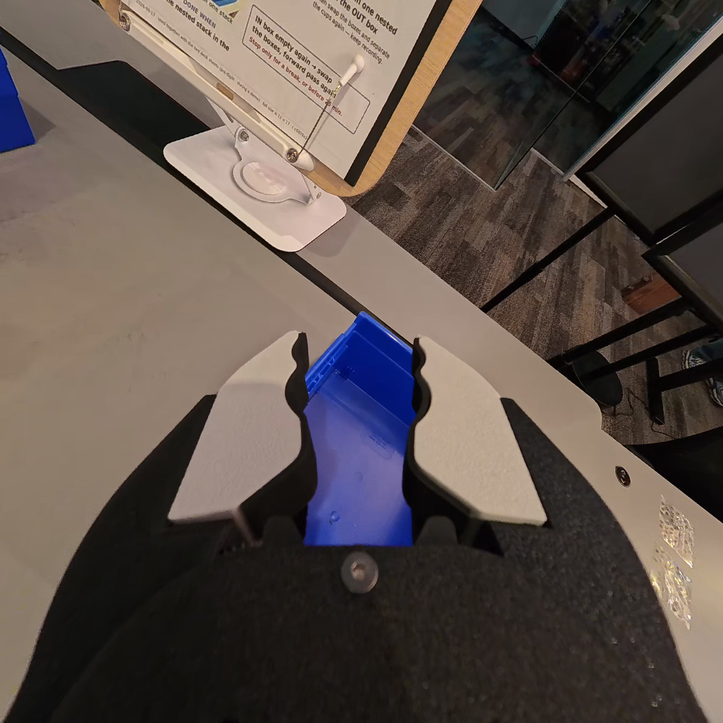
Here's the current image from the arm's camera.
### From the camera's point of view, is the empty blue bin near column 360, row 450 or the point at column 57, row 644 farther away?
the empty blue bin near column 360, row 450

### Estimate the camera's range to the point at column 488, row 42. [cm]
426.5 cm

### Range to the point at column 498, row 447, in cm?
7.6 cm

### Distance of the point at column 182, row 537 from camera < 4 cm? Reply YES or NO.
NO

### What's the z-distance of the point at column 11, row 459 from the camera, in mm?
234 mm

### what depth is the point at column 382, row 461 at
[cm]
34.3 cm

